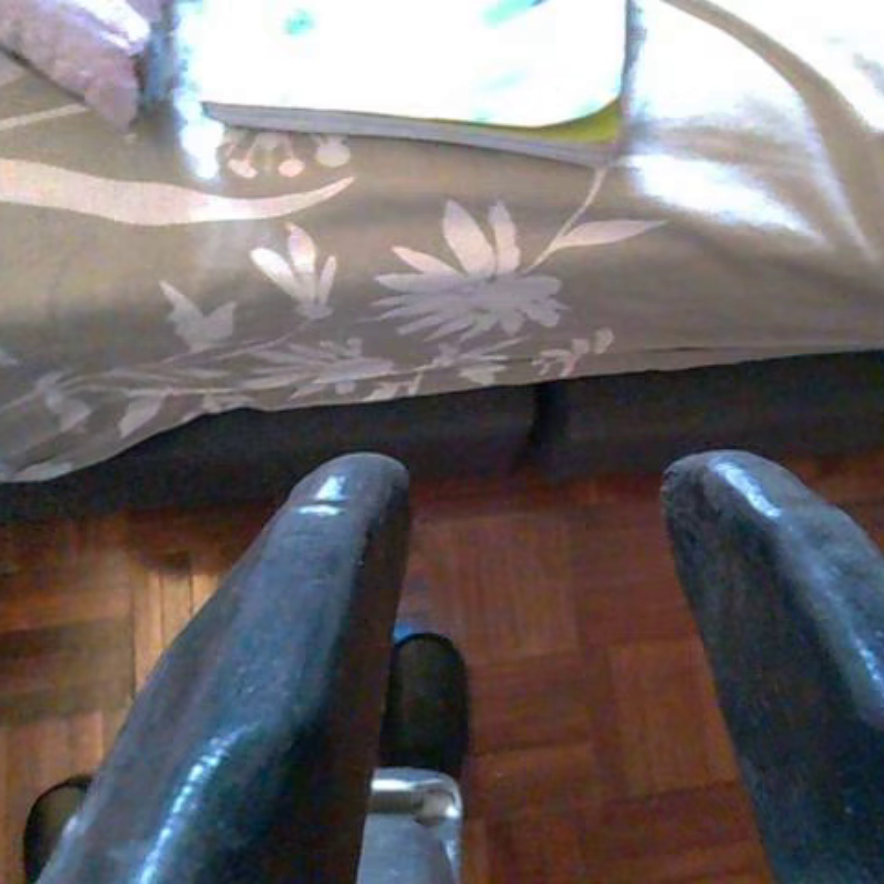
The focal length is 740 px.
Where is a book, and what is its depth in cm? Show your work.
Position in the image: (418, 63)
Opposite edges: (197, 81), (623, 81)
Size in pixels = 623 − 197 = 426 px
True size ≈ 15.0 cm
Depth = focal length × true size / size in pixels = 740 × 15.0 / 426 = 26.1 cm
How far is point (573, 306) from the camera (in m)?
0.344
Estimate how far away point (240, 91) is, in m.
0.257
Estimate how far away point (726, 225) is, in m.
0.312
